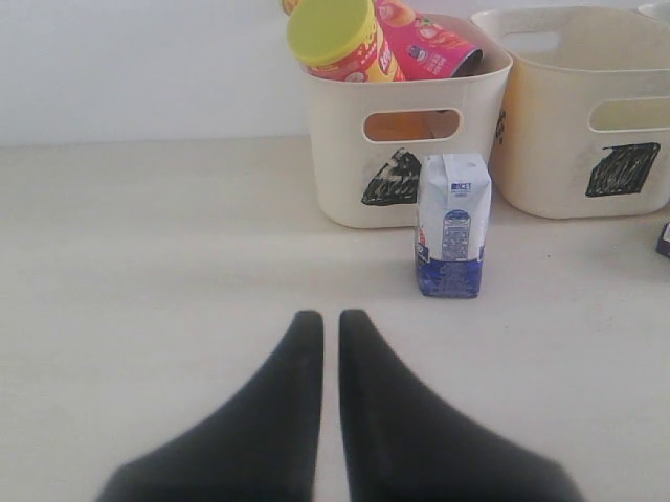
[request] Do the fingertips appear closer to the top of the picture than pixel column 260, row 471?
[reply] yes
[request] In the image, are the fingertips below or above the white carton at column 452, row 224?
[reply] below
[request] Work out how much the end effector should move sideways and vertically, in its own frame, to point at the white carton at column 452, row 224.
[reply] 3.2 inches to the right, 2.1 inches down
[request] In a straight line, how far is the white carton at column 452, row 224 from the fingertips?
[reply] 10.1 inches
